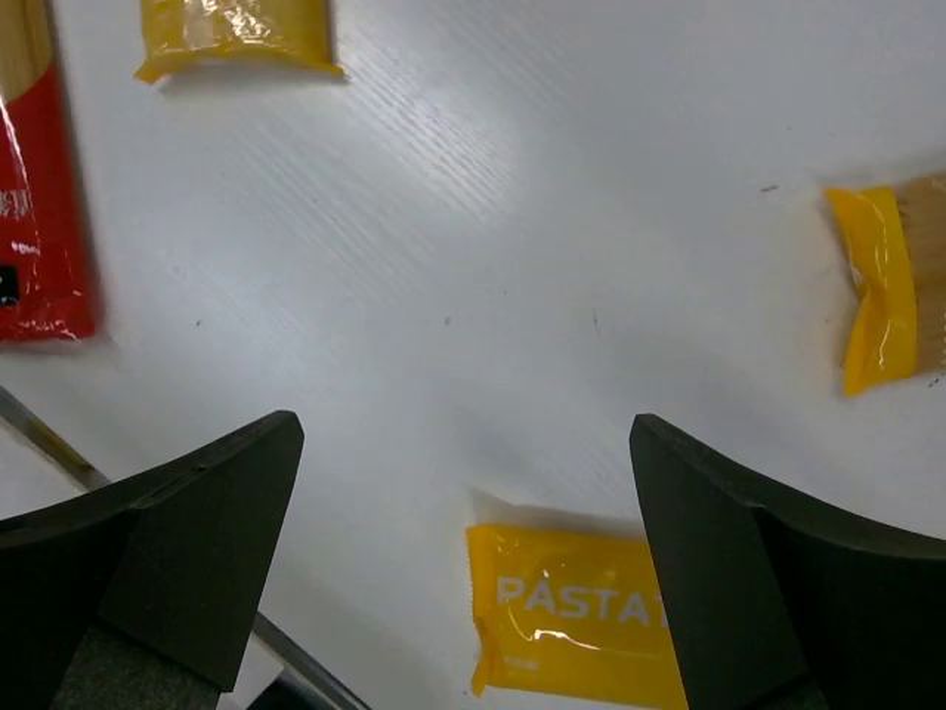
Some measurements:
**Is the yellow pack at 188,33 past the 400 millimeters mark from the gripper's fingertips when measured in a straight line?**
Nope

**Does the distance from the fingertips to the red spaghetti pack at 45,266, in a straight line, come to at most 170 millimeters?**
Nope

